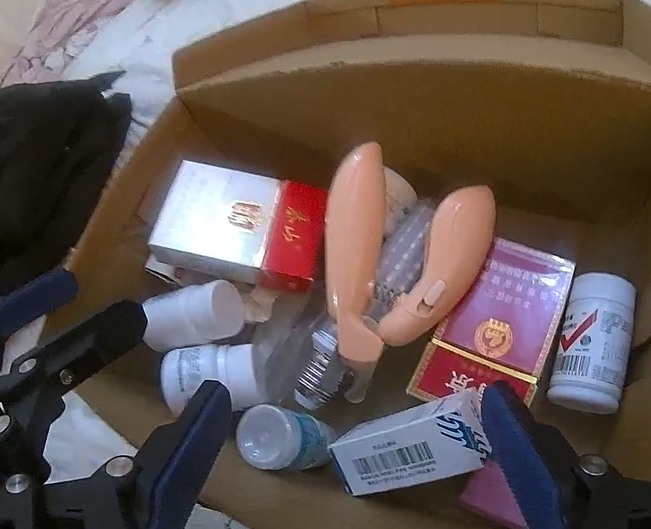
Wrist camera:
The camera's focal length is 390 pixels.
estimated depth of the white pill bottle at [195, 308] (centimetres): 20
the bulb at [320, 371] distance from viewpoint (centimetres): 18
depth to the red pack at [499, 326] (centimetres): 17
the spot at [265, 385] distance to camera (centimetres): 20
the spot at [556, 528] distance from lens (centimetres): 5
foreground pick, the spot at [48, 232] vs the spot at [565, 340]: spot at [565, 340]
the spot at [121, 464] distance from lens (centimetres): 7
